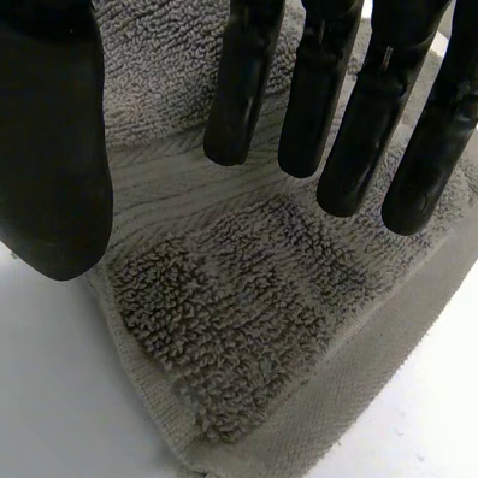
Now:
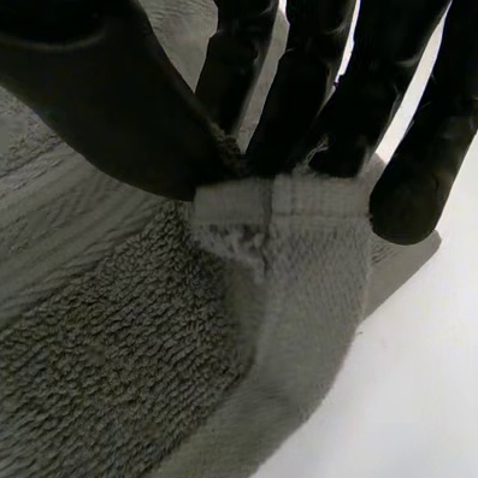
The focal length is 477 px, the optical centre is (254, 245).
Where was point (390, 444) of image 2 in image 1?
out of view
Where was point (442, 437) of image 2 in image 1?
out of view
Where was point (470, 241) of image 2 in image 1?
out of view
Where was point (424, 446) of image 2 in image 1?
out of view
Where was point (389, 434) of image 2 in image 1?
out of view
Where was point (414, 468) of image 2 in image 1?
out of view
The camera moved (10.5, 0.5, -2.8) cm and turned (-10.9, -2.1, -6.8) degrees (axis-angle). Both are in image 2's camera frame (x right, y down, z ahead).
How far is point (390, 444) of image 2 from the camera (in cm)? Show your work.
Match in image 1: out of view, so can't triangulate
Estimated depth ≈ 21.6 cm
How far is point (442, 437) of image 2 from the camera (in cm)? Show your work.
Match in image 1: out of view, so can't triangulate
Estimated depth ≈ 23.4 cm
